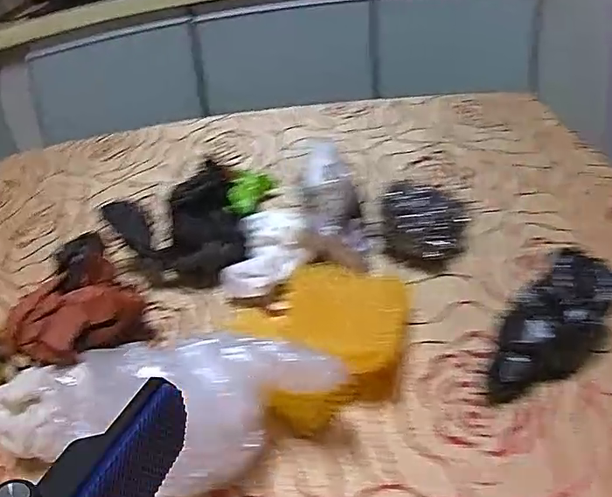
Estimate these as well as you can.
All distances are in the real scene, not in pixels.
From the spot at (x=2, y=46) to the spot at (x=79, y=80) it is 19 centimeters.
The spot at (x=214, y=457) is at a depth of 20 centimeters.
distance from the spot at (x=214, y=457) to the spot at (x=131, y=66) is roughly 97 centimeters
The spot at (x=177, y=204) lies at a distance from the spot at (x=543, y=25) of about 103 centimeters.
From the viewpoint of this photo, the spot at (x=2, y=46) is 92 centimeters away.
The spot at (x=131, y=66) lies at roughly 100 centimeters from the camera.
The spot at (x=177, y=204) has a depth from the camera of 32 centimeters.
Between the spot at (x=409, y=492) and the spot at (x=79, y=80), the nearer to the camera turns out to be the spot at (x=409, y=492).
